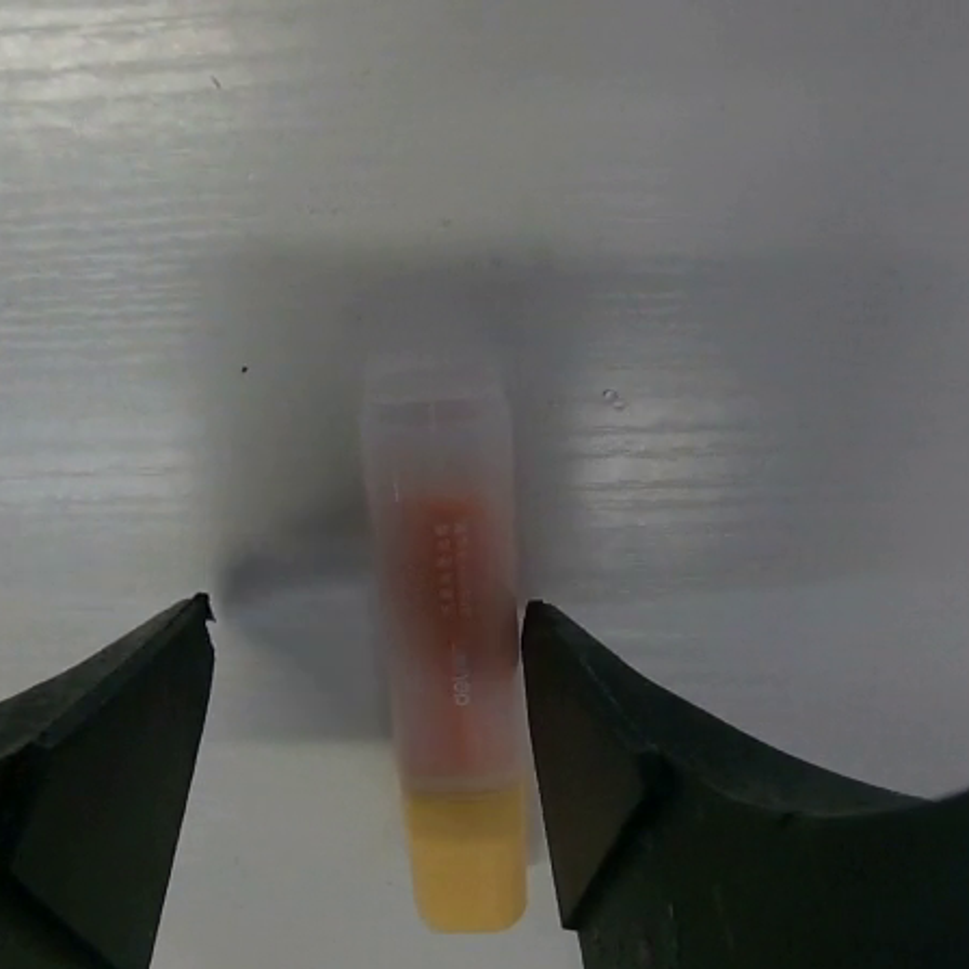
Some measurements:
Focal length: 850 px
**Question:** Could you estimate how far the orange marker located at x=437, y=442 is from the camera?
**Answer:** 13.3 cm

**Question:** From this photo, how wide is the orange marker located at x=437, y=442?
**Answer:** 2.1 cm

